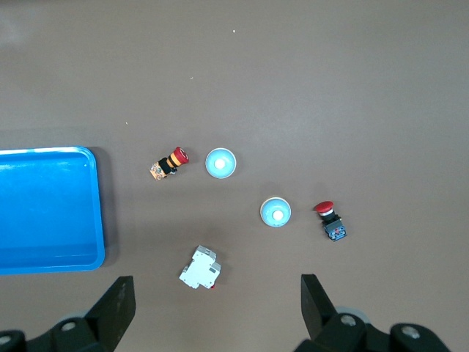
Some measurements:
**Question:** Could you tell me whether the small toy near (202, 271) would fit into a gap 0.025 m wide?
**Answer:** no

